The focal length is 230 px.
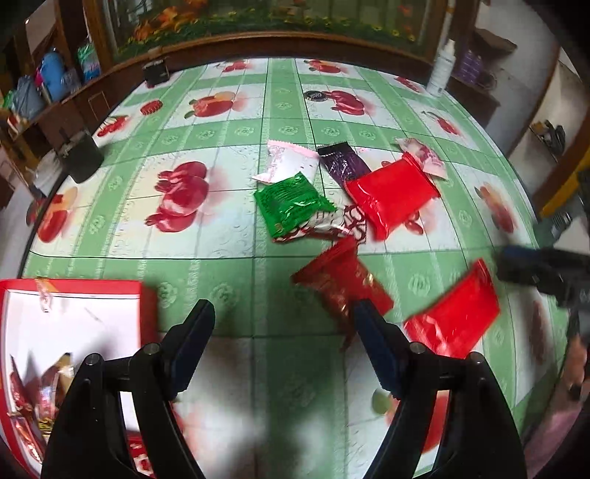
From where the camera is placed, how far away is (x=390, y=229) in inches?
6.78

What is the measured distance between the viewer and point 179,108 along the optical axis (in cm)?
28.7

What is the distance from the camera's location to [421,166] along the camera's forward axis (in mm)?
205

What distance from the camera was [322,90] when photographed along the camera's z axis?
0.319 metres

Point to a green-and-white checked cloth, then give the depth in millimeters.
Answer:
[221,236], 178 millimeters

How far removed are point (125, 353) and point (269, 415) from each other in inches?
4.38

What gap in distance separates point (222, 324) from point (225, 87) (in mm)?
378

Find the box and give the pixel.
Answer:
(74, 313)

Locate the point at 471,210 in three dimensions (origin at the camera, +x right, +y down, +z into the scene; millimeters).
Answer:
(226, -38, 204)

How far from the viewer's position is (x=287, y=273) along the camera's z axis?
16.4cm

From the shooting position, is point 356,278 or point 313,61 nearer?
point 356,278

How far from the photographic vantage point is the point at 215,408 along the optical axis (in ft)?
0.377

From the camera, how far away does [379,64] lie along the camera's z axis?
416 mm

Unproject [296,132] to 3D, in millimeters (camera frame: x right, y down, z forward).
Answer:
(15, -129, 248)

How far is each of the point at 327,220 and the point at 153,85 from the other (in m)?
0.510

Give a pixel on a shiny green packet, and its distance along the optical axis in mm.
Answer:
(290, 205), 163 mm

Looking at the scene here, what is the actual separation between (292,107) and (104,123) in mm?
350

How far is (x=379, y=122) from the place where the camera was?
27.6cm

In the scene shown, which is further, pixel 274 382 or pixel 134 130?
pixel 134 130

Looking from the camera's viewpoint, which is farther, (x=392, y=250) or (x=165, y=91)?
(x=165, y=91)
